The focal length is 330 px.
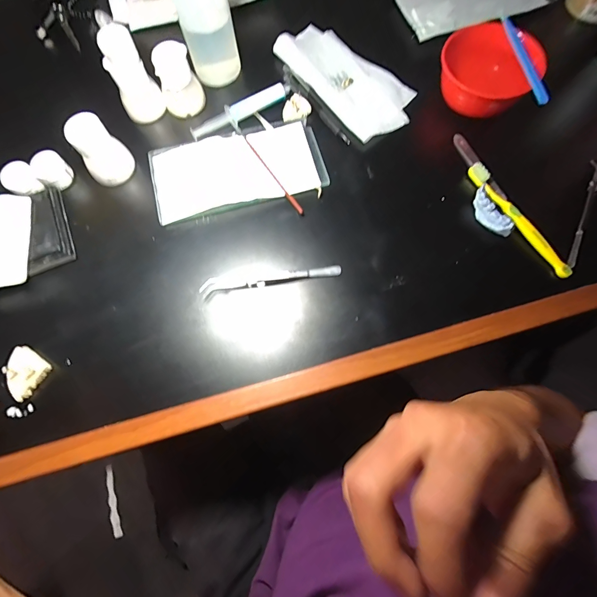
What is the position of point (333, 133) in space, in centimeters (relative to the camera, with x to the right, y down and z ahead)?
(4.2, -20.1, 40.6)

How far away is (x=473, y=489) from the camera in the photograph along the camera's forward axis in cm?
13.7

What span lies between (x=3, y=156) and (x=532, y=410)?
2.291 feet

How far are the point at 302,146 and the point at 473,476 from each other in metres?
0.372

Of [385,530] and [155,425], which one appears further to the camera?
[155,425]

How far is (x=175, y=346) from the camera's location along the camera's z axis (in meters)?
0.341

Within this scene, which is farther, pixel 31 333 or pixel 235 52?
pixel 235 52

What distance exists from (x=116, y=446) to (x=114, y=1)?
582 millimetres

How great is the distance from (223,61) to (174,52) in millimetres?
73

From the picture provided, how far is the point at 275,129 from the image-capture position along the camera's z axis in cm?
40.7

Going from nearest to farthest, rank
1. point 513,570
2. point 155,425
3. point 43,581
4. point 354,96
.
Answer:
point 513,570 < point 155,425 < point 354,96 < point 43,581

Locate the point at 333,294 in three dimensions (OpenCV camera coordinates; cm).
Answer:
(3.7, -0.4, 34.8)

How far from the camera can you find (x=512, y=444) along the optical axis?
6.25 inches

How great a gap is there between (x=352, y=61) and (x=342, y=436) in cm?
57.1

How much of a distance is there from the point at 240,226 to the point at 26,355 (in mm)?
252

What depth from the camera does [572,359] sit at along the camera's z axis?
0.757m

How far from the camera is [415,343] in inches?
12.77

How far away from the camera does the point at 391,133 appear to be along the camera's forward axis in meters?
0.412

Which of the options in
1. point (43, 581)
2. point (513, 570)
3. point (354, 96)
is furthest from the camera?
point (43, 581)

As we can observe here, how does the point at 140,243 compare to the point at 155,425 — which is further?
the point at 140,243

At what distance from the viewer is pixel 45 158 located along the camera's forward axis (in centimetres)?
38.0

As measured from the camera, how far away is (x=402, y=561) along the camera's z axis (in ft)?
0.480

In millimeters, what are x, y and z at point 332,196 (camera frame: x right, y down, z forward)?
(39, -119, 388)
